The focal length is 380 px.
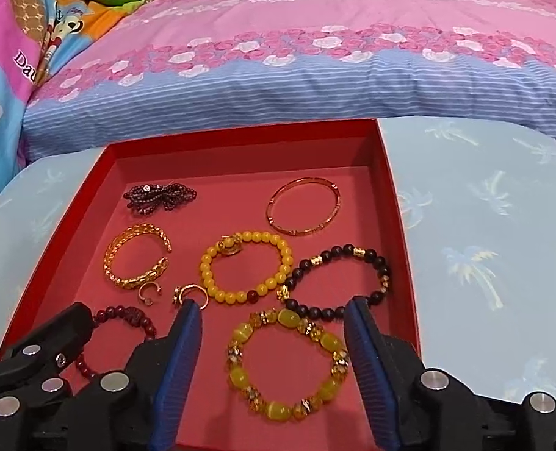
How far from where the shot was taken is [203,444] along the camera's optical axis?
7.19 inches

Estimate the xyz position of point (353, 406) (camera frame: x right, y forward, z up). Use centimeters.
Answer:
(4.1, 18.7, -9.8)

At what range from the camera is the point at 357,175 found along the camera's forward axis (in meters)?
0.312

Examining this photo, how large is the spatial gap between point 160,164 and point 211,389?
0.685ft

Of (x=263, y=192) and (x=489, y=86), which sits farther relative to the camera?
(x=489, y=86)

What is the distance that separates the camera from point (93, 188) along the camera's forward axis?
0.294 meters

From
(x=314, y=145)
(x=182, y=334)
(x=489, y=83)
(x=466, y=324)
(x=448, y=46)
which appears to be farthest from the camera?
(x=448, y=46)

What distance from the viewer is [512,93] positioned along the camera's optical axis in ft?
1.151

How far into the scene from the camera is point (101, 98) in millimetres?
431

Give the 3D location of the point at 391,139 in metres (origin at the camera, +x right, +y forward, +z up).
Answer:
(0.107, 0.340, 0.081)

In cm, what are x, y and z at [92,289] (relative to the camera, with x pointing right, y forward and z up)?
(-14.5, 26.8, -5.1)

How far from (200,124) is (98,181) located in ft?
0.547

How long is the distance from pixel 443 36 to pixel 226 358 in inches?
18.71

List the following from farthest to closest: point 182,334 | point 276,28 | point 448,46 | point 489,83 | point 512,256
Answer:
1. point 276,28
2. point 448,46
3. point 489,83
4. point 512,256
5. point 182,334

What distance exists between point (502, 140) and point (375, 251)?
201mm

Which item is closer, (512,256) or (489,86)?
(512,256)

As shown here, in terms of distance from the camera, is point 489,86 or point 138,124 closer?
point 489,86

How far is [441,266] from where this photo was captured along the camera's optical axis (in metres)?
0.239

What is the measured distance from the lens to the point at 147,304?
0.826 feet

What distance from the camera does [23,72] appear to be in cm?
46.0

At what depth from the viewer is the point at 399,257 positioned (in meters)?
0.205

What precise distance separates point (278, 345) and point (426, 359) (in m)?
0.089

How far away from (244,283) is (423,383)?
19.0 cm
